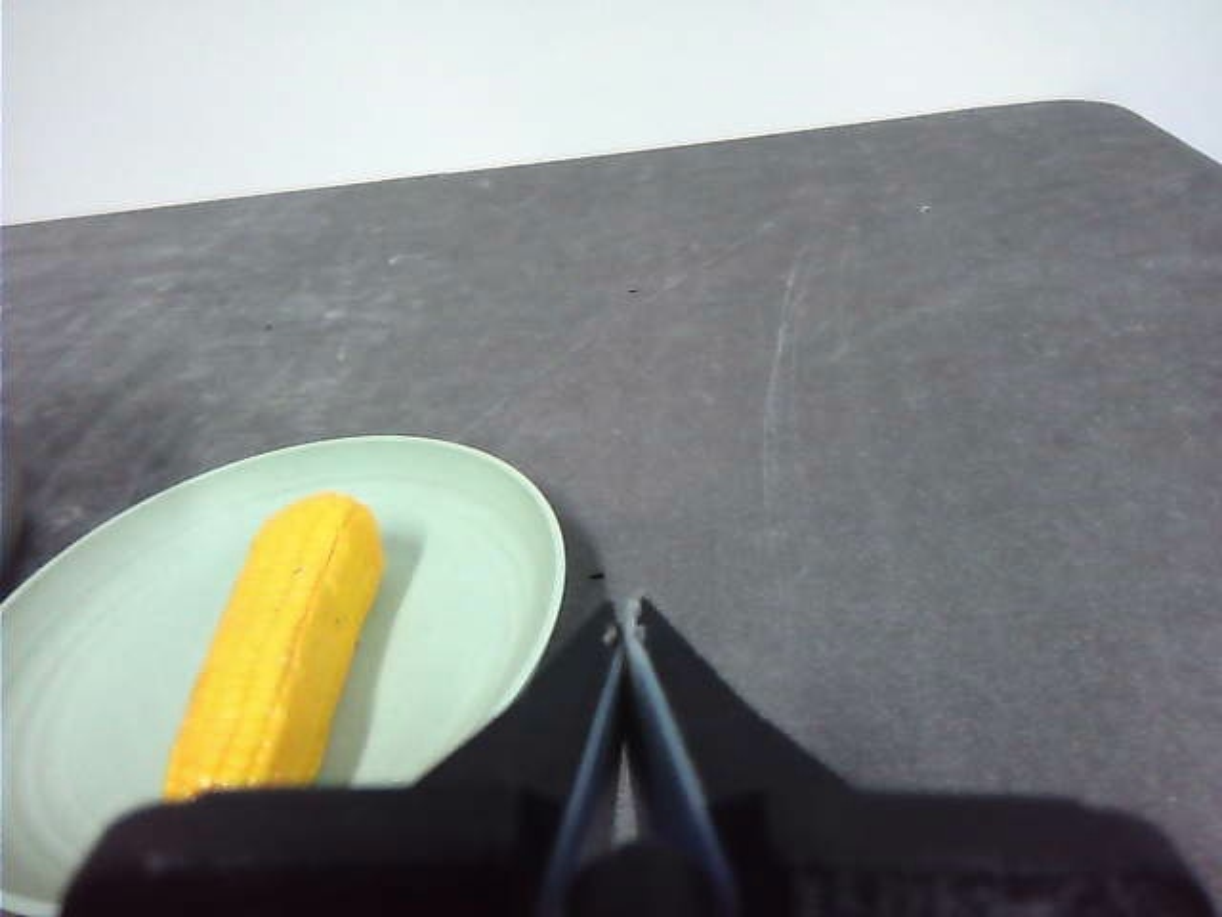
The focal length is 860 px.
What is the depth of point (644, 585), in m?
0.307
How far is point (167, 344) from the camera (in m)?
0.538
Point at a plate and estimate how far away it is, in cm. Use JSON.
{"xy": [107, 629], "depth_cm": 31.6}
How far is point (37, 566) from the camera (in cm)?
36.2
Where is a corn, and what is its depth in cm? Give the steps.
Position in the image: (270, 686)
Endpoints: (216, 633), (344, 677)
Size in the image = √((344 − 216)² + (677 − 633)²) = 135 px
Actual size ≈ 4.0 cm
Distance from the camera = focal length × actual size / size in the image = 860 × 4.0 / 135 = 25.5 cm
